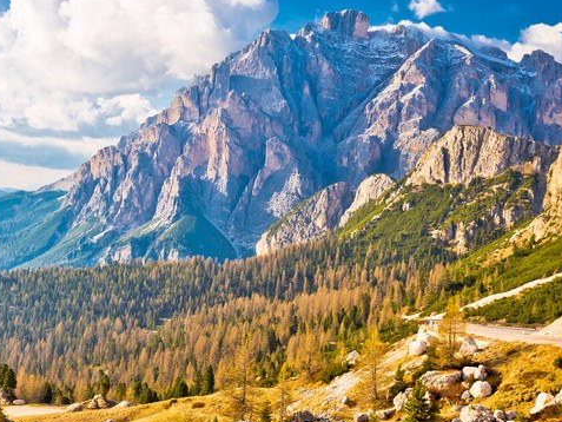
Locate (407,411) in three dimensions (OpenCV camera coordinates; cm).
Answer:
(1241, 2058, 6217)

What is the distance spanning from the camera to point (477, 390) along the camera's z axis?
246ft

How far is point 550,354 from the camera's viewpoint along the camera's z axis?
7734 centimetres

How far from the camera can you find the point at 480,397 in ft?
242

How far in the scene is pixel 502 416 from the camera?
6205 cm

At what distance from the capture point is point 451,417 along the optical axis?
67.3 meters

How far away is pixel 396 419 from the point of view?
2860 inches

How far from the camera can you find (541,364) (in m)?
74.9

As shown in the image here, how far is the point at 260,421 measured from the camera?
3010 inches

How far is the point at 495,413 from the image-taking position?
62332 millimetres
